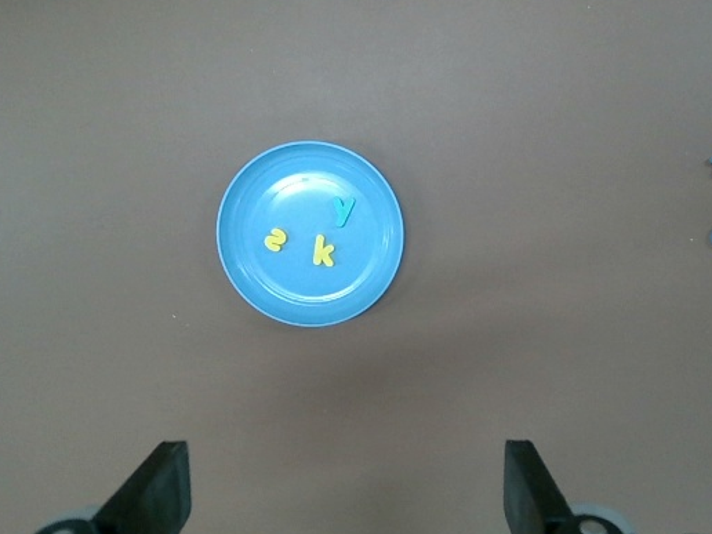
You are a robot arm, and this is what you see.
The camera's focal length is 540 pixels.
Query: If I'm looking through this camera, how far away is the spot at pixel (680, 338)? Roughly is fine.
Result: The spot at pixel (680, 338) sits about 592 mm away.
Query: How far is the spot at pixel (504, 177) located from the spot at pixel (526, 82)? Roughly is fine.
Result: About 103 mm.
Query: So how far is the spot at pixel (214, 428) from the spot at pixel (228, 101)? Roughly is fine.
Result: Around 370 mm, point to point.
Query: what is distance between the spot at pixel (347, 331) and the spot at pixel (680, 338)
Roughly is fine.
Result: roughly 381 mm
Query: the camera and the spot at pixel (526, 82) less than 770 mm apart?
Result: Yes
Query: Find the distance between the spot at pixel (214, 428) and the camera. Roughly is fine.
Result: 633 mm.
